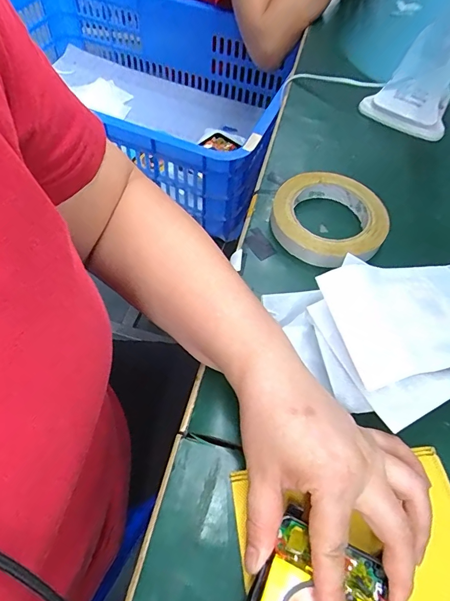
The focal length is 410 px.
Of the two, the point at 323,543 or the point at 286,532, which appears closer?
the point at 323,543

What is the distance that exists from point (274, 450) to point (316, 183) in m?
0.30

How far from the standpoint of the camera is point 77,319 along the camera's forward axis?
0.23 metres

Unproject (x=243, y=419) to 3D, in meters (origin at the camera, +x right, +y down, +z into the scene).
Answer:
(0.012, 0.078, 0.268)

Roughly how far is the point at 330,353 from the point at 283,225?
0.15 metres

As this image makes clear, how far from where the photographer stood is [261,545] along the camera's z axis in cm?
23.9

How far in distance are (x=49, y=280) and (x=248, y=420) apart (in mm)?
147

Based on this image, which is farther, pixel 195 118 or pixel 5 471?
pixel 195 118

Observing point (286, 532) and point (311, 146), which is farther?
point (311, 146)

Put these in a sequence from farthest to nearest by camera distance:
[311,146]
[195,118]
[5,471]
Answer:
[195,118] → [311,146] → [5,471]

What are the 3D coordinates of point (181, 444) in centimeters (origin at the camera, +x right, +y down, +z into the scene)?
(-3.1, 10.4, 29.6)

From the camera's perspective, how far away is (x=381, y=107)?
0.54 metres

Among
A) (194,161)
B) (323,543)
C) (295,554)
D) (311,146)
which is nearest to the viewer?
(323,543)

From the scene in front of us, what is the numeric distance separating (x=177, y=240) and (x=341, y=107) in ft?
1.26

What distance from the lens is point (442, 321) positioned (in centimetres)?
31.1

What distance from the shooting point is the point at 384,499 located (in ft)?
0.77

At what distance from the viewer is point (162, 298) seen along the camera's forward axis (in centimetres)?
31.1

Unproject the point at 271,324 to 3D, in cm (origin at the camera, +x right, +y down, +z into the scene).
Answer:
(3.4, 1.7, 29.9)

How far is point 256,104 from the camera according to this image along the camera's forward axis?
2.917 ft

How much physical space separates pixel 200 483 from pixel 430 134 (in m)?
0.51

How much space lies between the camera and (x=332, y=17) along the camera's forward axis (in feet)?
2.54

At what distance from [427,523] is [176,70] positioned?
0.96 meters

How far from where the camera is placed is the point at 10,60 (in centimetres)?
20.2
